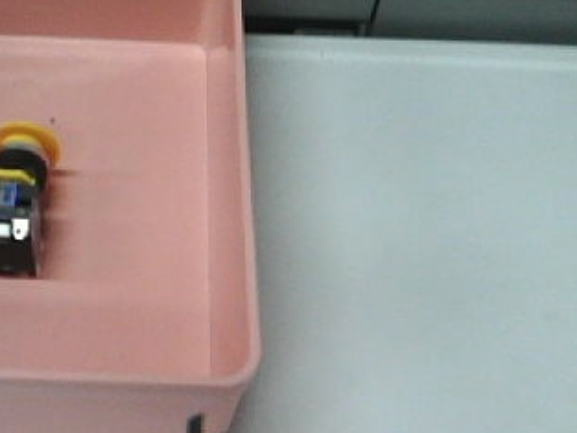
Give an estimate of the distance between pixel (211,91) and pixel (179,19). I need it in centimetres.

6.3 centimetres

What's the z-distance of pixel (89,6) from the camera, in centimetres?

54.6 centimetres

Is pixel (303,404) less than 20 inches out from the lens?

yep

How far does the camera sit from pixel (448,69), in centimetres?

60.1 centimetres

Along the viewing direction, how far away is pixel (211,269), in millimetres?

457 millimetres

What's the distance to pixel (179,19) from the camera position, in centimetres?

56.0 centimetres

